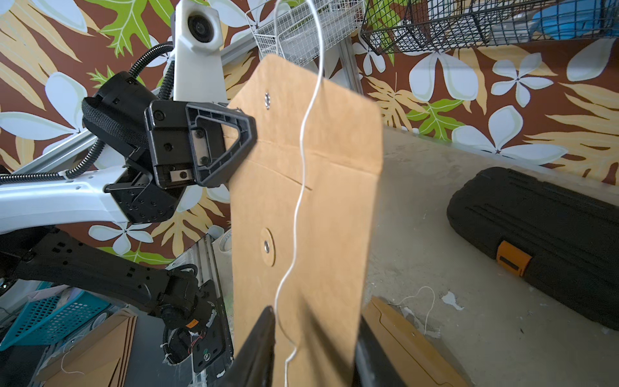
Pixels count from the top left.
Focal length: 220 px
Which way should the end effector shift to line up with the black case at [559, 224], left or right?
right
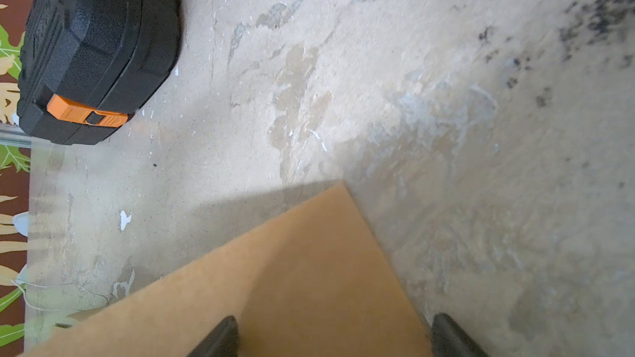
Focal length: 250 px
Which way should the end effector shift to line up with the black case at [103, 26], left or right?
left
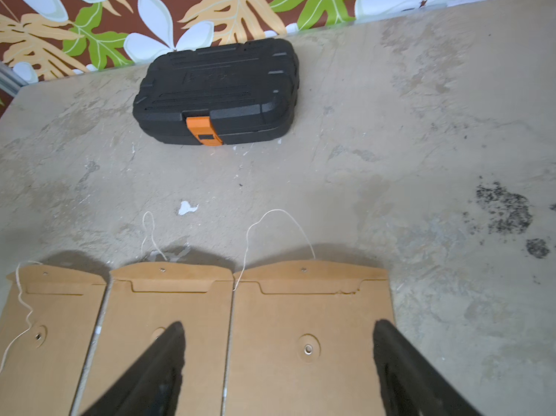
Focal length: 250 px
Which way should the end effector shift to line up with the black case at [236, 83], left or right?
left
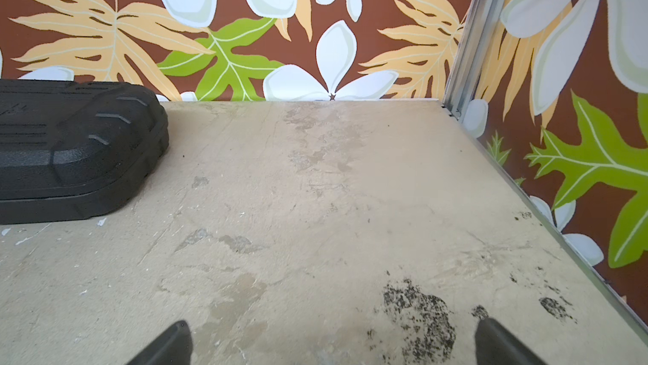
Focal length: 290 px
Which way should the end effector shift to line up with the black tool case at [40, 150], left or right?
left
